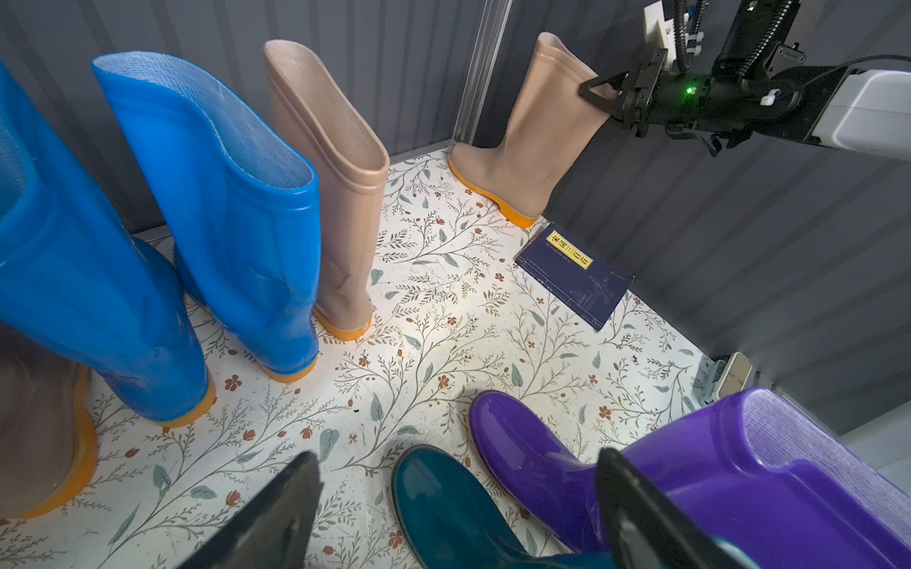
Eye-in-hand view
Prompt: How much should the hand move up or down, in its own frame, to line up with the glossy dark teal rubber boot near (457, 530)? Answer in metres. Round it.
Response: Go 0.22m down.

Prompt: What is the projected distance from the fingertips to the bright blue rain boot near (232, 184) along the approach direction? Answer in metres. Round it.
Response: Around 0.13m forward.

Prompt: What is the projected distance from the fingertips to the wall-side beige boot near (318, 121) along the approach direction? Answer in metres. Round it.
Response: Around 0.19m forward.

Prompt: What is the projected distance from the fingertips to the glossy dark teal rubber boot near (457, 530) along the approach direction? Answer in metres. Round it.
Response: Around 0.10m forward.

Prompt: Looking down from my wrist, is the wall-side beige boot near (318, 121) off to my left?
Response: yes

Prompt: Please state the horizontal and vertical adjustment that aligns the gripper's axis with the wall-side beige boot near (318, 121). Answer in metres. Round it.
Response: The sideways and vertical offset from the gripper's axis to the wall-side beige boot near (318, 121) is 0.10m to the left and 0.08m up.

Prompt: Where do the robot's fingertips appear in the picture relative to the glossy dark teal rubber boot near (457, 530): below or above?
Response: In the picture, the robot's fingertips are above the glossy dark teal rubber boot near (457, 530).

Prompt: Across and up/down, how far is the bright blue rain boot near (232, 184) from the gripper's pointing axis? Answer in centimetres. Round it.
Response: Move the gripper 13cm to the left and 5cm up.

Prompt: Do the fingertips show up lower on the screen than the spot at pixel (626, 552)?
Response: No.

